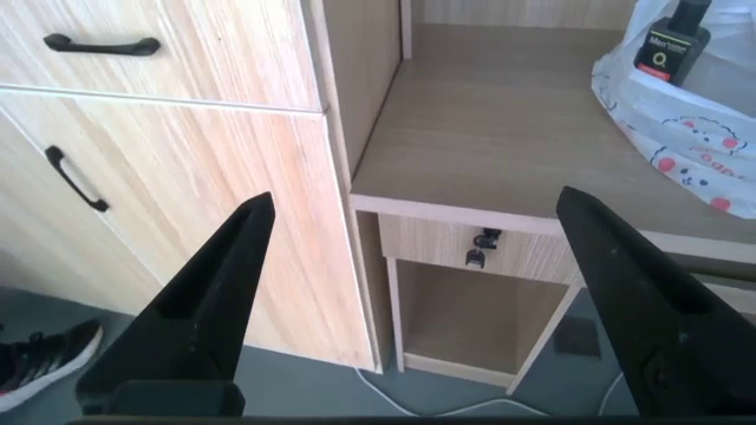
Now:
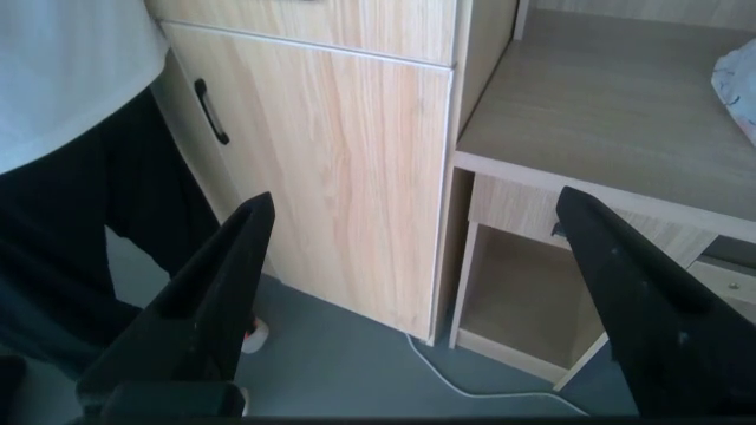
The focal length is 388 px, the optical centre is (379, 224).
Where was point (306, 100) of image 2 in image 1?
[179, 158]
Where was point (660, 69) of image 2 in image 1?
[547, 76]
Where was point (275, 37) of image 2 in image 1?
[124, 95]
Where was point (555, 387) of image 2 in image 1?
[508, 392]
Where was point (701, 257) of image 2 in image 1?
hidden
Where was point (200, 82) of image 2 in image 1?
[52, 149]
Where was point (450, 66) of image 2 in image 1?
[321, 111]
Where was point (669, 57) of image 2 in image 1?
[553, 63]
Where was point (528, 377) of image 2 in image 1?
[480, 386]
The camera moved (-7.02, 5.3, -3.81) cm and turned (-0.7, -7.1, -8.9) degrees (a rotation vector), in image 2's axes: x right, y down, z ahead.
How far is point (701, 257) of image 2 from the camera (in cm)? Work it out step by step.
Same point in image 1: hidden, so can't triangulate
Estimated depth ~ 49.4 cm
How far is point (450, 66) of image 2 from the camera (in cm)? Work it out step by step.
Same point in image 1: (321, 111)
Lens distortion: small
Corrected for the turn = (321, 111) rotated by (0.7, 7.1, 8.9) degrees = (388, 103)
Parallax in x = 388 - 450 = -62 px
Pixels from centre = 388 - 379 = 9 px
Depth = (focal length * move right - pixels from centre * move ahead) / parallax = (388 * (-7.02) - 9 * (-3.81)) / (-62) = (-2723.76 - (-34.29)) / (-62) = -2689.47 / (-62) = 43.4 cm
